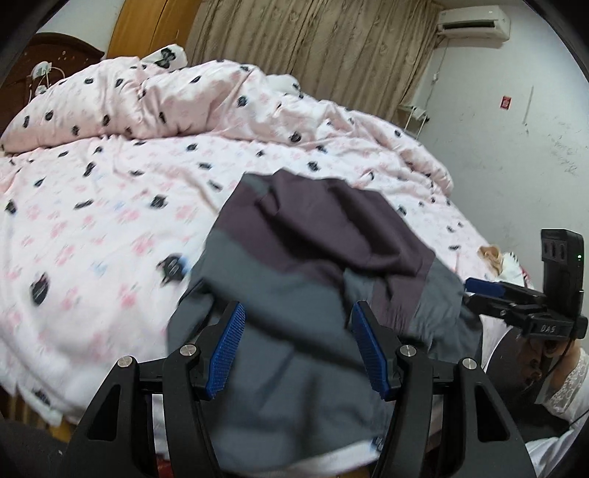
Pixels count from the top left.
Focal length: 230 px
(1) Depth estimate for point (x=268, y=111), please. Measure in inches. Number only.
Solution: 18.4
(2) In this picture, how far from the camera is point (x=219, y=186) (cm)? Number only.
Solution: 30.3
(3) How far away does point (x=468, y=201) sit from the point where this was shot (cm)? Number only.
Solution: 130.0
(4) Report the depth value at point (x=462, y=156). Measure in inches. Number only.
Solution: 52.7
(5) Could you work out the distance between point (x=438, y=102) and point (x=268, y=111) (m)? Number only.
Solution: 2.104
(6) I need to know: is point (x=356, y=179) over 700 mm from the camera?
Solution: no
